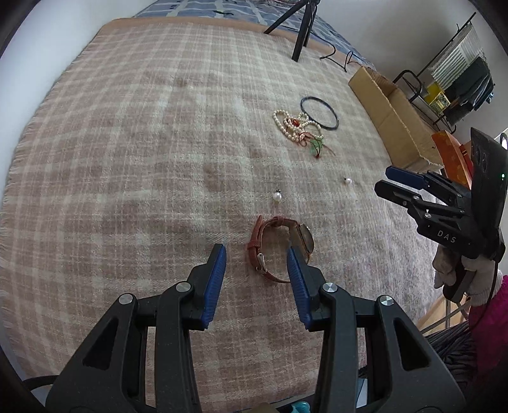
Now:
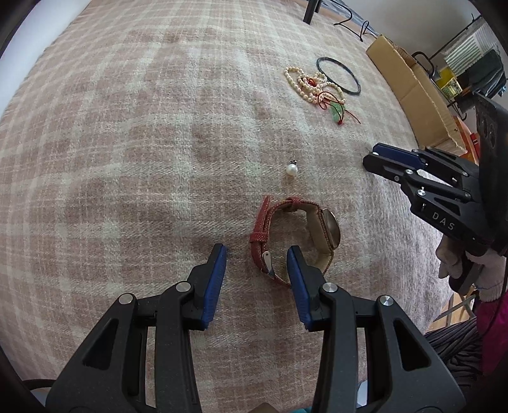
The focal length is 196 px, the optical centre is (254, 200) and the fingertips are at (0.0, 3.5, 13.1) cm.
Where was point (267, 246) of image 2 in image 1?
[260, 252]
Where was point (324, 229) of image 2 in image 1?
[302, 240]
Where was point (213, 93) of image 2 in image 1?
[218, 137]
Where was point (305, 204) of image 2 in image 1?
[287, 220]
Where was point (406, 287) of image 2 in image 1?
[382, 289]
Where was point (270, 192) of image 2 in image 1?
[261, 213]
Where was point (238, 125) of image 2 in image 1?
[237, 164]
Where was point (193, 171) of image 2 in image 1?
[205, 198]
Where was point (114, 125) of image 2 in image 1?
[141, 159]
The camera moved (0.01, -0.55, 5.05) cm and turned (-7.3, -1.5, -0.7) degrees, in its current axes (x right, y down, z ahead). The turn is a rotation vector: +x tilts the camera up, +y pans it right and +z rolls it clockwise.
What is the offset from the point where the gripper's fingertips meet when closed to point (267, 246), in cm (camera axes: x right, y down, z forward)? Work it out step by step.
In image 1: (260, 252)
Lens distortion: small
With the camera's turn undone = (260, 252) rotated by (7.3, 1.5, 0.7) degrees = (264, 226)
Parallax in y = 226 - 246 = -20 px
Pixels from centre = 226 - 200 = 26 px
Depth = (focal length * move down - pixels from centre * move ahead) / parallax = (196 * (-0.55) - 26 * 5.05) / (-20) = (-107.8 - 131.3) / (-20) = -239.1 / (-20) = 12.0 cm
Right of the camera = (x - centre x) * depth / focal length = (267 - 254) * 12.0 / 196 = 0.8 cm
Down from the camera = (y - centre y) * depth / focal length = (246 - 200) * 12.0 / 196 = 2.8 cm
From the fingertips = (right, down, depth) - fingertips = (0.8, 2.8, 12.0) - (0.0, 3.5, 13.1) = (0.8, -0.7, -1.1) cm
Is that point where the fingertips would close? yes
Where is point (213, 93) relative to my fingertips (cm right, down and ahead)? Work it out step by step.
In image 1: (218, 137)
Lens distortion: too large to triangulate
Depth by eye: about 14.0 cm
Right of the camera: about -3.3 cm
Down from the camera: about -8.7 cm
From the fingertips = (right, down, depth) - fingertips = (-3.3, -8.7, 14.0) - (0.0, 3.5, 13.1) = (-3.3, -12.2, 0.9) cm
Is that point where the fingertips would close? no
